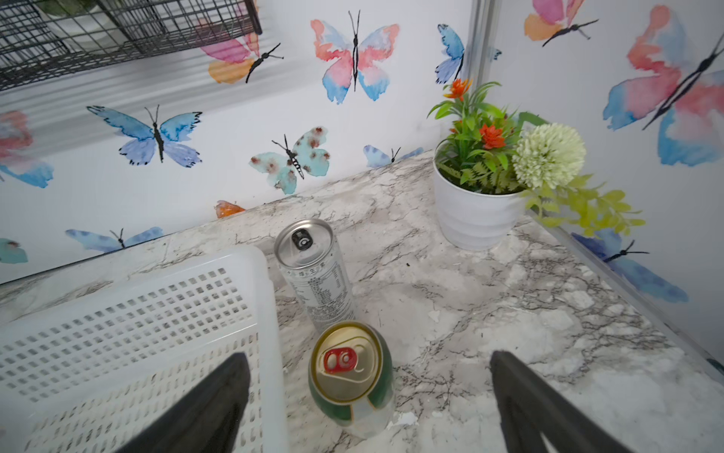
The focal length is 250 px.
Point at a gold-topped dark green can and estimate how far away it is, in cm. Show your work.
Position in the image: (350, 362)
Edges: (309, 382), (392, 377)
Apparent size = √((392 − 309)² + (382 − 377)²) = 83 px
Real size ≈ 5.9 cm
Distance from the camera = focal length × real size / apparent size = 250 × 5.9 / 83 = 17.8 cm
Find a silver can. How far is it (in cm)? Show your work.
Position in the image: (307, 252)
Edges: (289, 284), (343, 262)
Apparent size = √((343 − 289)² + (284 − 262)²) = 58 px
Real size ≈ 5.0 cm
Distance from the camera = focal length × real size / apparent size = 250 × 5.0 / 58 = 21.6 cm
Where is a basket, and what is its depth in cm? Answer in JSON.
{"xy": [102, 359], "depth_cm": 28.6}
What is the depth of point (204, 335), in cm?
31.3
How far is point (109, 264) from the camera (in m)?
0.440
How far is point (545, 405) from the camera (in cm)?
7.0
